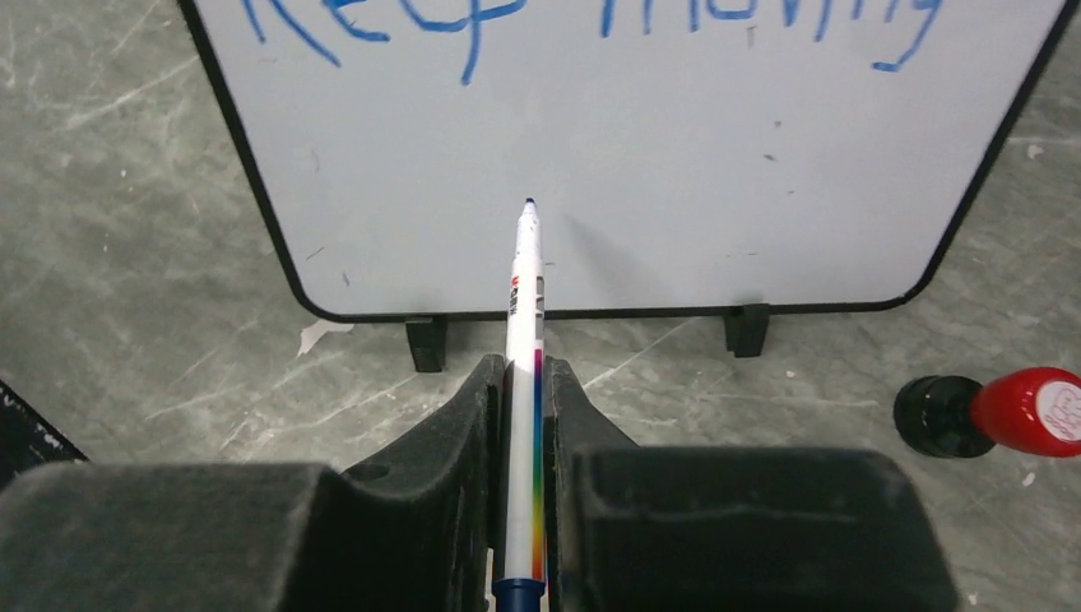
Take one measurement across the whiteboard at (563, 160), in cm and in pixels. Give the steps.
Real size ≈ 29.3 cm
Opposite edges: (244, 160), (992, 160)
Size in the image = 992 - 244 = 748 px
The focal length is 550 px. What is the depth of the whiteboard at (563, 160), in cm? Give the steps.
Depth = focal length · real size / size in the image = 550 · 29.3 / 748 = 21.5 cm
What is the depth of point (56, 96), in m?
0.319
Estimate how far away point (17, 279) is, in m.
0.294
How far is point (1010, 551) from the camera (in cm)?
26.9
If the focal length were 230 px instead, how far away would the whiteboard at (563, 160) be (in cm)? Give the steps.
Depth = focal length · real size / size in the image = 230 · 29.3 / 748 = 9.0 cm
